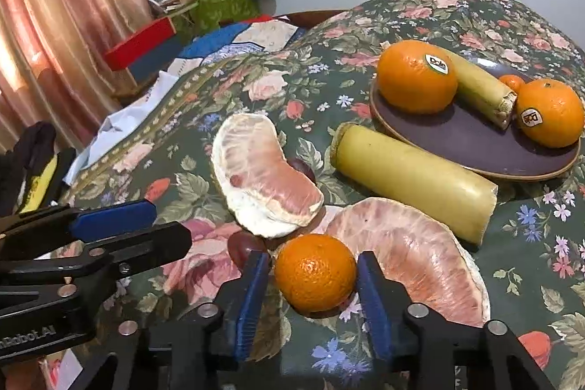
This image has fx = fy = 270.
1. Let's figure out how wide the pomelo segment at (272, 200) is.
1.8 in
2. Give me the depth of the pomelo segment at (272, 200).
6.1 in
3. Let me check the distance from the dark purple plate at (455, 134) to the pomelo segment at (272, 200).
5.8 in
